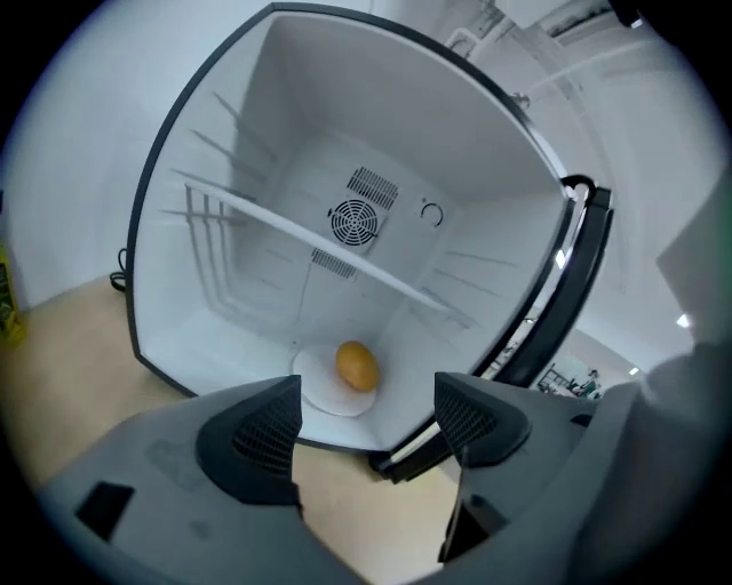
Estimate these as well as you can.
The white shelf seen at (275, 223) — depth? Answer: 139 millimeters.
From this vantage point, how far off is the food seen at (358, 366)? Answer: 272 millimeters.
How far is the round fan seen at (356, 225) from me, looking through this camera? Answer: 279 millimeters.
